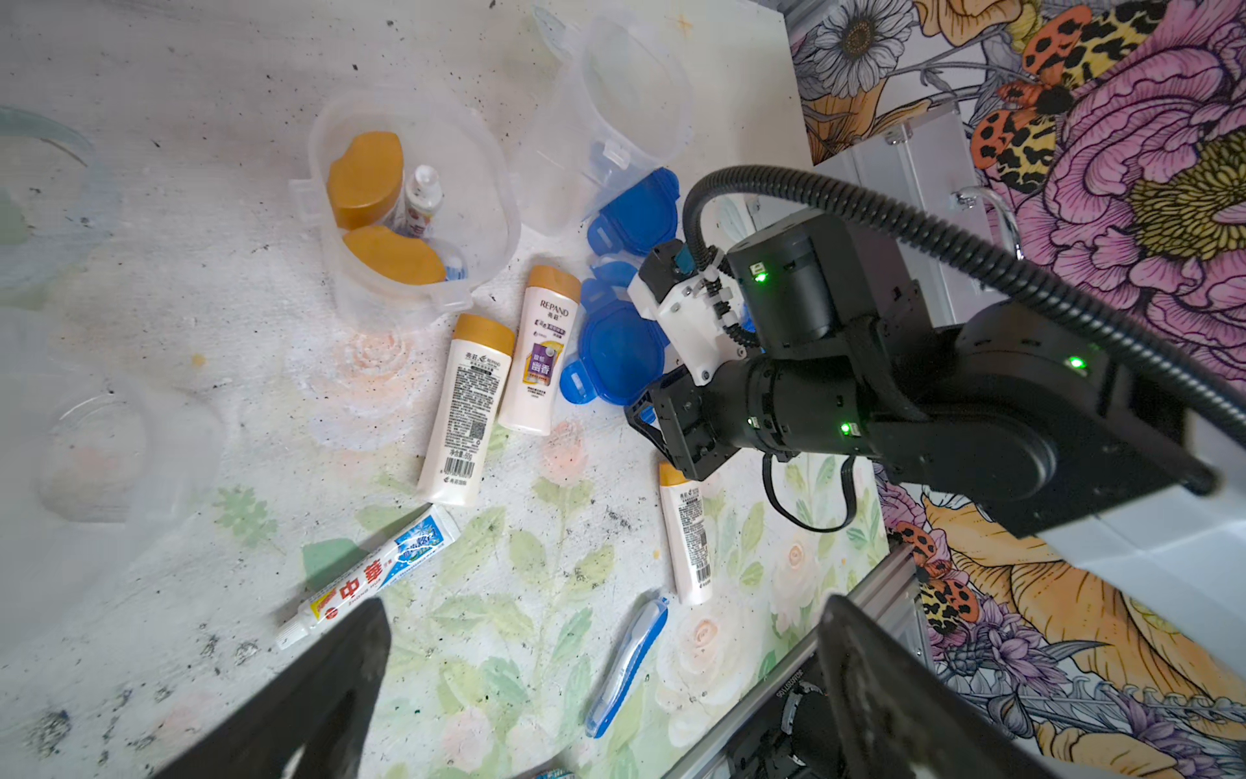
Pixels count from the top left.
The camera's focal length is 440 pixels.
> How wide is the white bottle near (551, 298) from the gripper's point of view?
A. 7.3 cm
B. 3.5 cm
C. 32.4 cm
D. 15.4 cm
B.
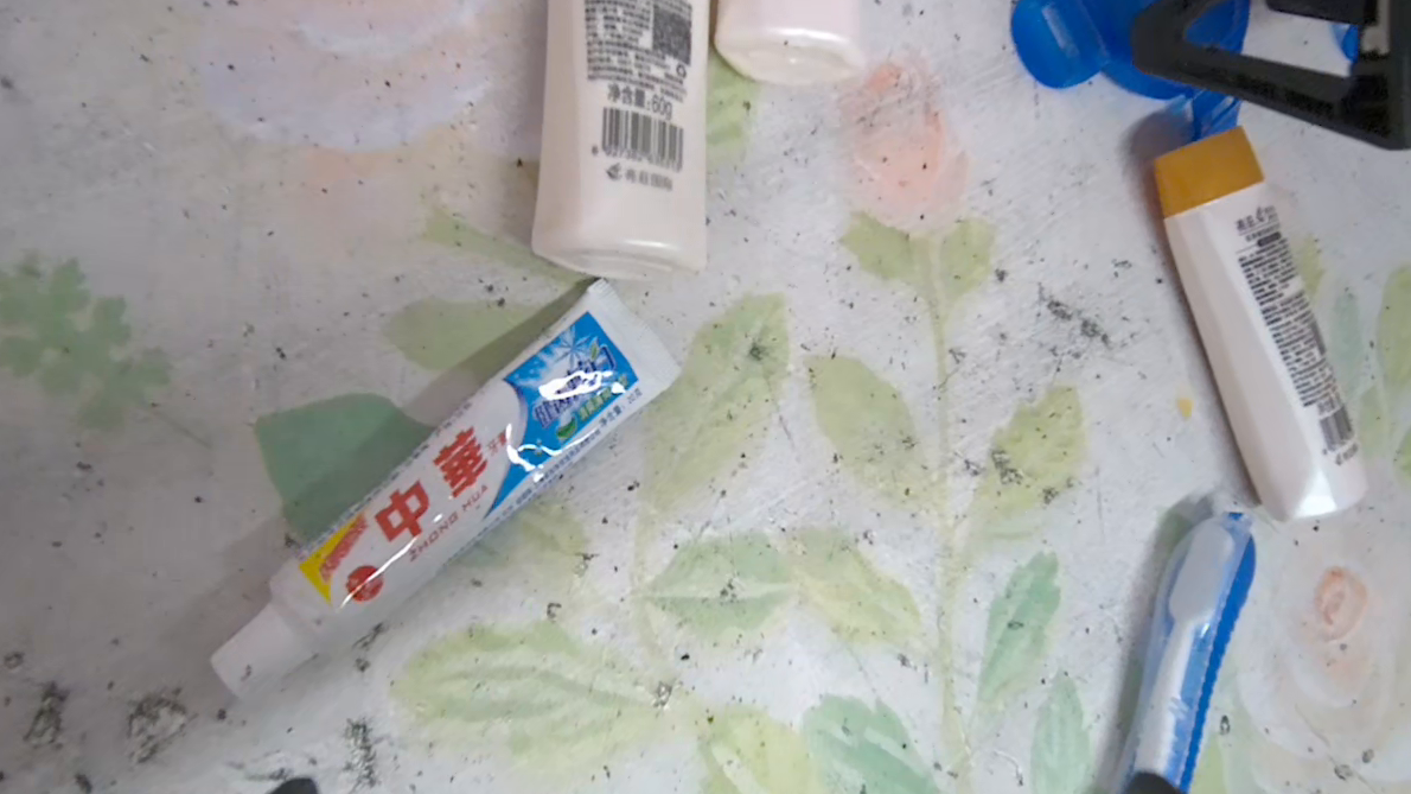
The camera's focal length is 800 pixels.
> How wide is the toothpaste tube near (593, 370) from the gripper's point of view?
1.9 cm
